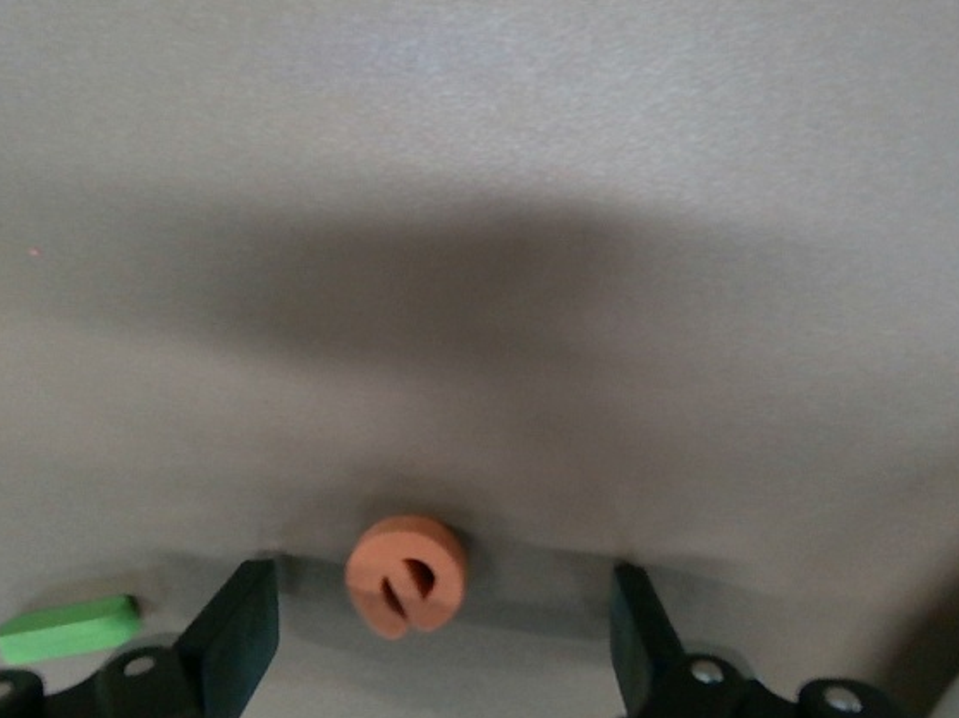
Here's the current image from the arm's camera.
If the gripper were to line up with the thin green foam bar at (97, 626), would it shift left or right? That's left.
